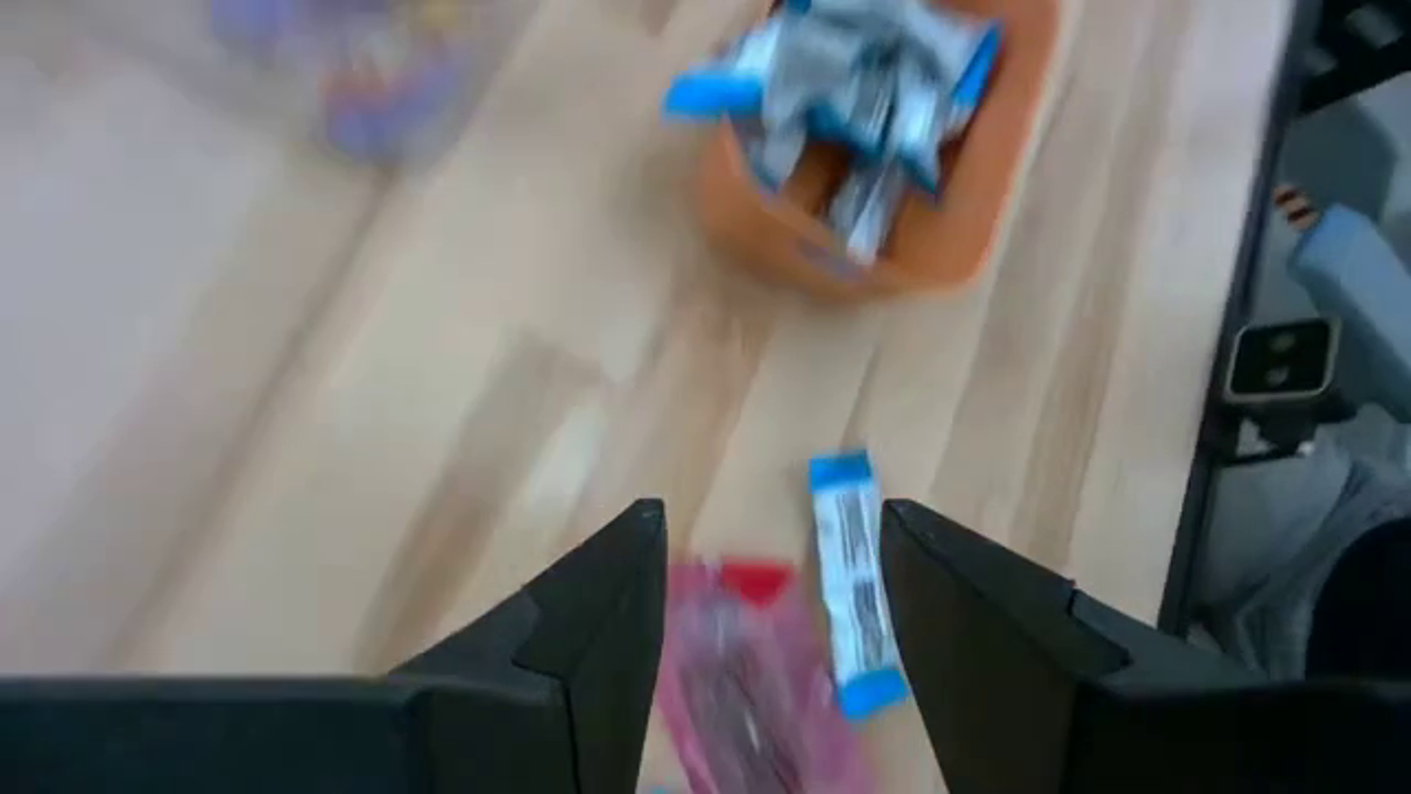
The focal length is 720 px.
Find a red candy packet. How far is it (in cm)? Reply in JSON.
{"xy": [761, 731], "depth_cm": 25.3}
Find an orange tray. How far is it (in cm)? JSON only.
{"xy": [766, 223], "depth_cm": 22.6}
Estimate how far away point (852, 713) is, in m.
0.253
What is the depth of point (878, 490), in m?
0.280
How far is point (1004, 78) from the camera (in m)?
0.278
